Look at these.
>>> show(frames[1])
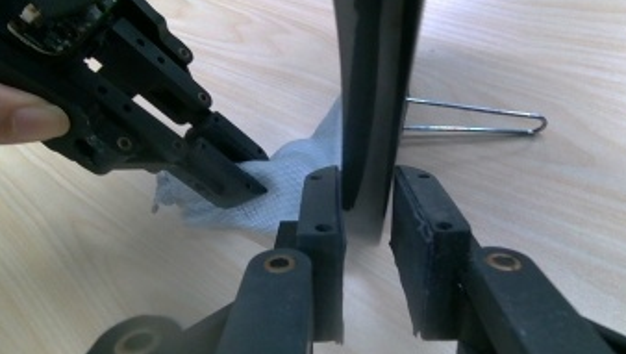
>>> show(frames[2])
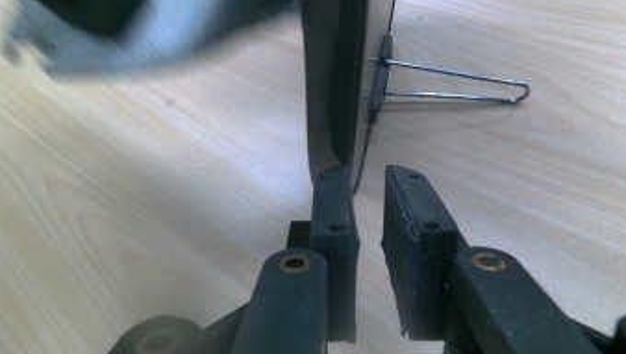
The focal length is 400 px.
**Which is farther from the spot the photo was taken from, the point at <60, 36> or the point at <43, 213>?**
the point at <43, 213>

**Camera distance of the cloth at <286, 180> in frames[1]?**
7.4 inches

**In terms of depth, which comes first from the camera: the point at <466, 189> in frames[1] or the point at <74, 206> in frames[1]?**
the point at <466, 189> in frames[1]

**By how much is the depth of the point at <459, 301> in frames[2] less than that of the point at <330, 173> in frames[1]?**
1.5 inches

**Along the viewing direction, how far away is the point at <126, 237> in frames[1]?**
8.9 inches

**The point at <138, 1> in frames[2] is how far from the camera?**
4.5 inches

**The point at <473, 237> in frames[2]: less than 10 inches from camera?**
yes

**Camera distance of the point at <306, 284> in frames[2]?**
2.6 inches

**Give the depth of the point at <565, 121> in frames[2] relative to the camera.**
7.3 inches

